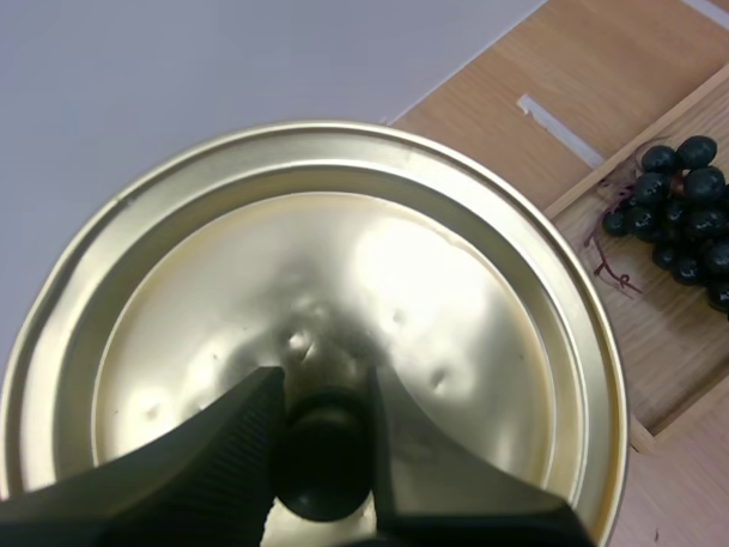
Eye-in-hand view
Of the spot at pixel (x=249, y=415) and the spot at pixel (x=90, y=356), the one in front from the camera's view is the spot at pixel (x=249, y=415).
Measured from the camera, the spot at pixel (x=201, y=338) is 137 mm away.
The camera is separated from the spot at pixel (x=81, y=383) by 135 mm.
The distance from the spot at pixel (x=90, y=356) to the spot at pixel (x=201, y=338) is 32 mm.
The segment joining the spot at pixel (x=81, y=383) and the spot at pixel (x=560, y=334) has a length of 137 mm.
